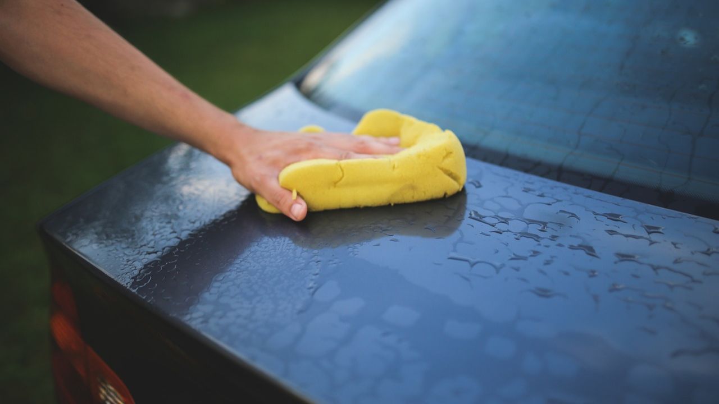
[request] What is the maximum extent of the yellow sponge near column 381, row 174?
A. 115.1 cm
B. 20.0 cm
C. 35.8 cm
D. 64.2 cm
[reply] B. 20.0 cm
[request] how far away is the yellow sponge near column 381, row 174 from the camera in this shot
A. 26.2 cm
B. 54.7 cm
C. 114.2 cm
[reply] B. 54.7 cm
